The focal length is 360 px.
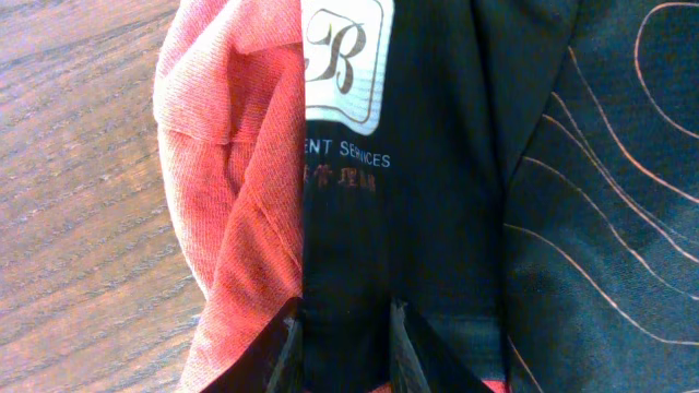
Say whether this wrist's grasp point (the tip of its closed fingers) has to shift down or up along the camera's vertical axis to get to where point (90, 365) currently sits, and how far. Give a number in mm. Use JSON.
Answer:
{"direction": "down", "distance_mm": 19}

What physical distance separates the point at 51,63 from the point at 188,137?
6.3 cm

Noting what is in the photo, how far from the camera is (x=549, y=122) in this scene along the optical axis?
3.30 inches

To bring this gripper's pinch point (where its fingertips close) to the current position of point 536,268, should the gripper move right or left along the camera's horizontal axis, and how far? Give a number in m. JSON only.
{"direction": "right", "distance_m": 0.048}

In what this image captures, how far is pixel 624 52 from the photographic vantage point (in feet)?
0.275

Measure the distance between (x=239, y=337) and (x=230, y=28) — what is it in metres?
0.078

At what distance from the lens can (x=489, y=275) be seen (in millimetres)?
92

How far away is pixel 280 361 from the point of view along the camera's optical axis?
2.52 inches

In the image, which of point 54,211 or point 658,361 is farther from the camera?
point 54,211

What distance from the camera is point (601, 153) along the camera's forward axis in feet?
0.276

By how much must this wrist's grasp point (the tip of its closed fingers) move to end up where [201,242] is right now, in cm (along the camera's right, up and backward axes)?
(-3.9, 2.2, -0.1)

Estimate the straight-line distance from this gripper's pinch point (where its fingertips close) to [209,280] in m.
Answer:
0.039

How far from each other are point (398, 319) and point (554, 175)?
5.1 cm

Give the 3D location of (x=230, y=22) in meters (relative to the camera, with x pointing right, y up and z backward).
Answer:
(-0.028, 0.041, -0.084)

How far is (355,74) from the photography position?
0.086 meters

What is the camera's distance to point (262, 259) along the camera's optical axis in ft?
0.297

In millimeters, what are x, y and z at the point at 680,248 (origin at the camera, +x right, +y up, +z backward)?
(81, -13, -85)

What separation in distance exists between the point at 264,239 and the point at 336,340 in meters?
0.031

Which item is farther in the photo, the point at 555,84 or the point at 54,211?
the point at 54,211

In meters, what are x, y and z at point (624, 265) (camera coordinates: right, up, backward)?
(0.068, -0.017, -0.086)

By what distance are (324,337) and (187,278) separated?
0.159 feet

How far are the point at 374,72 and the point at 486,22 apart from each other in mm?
30

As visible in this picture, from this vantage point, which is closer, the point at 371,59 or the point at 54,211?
the point at 371,59

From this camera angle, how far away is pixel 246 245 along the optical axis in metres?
0.090

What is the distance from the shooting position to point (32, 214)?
0.365ft
